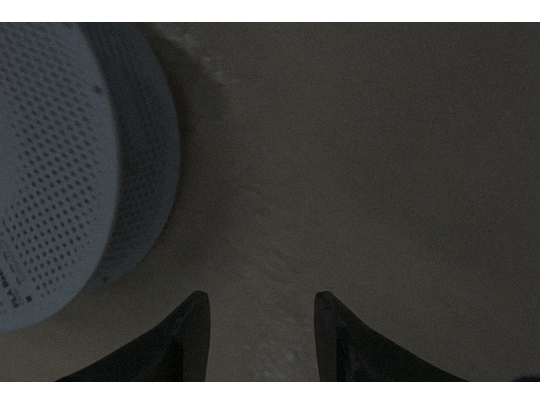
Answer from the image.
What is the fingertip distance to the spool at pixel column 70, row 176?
12.7 centimetres
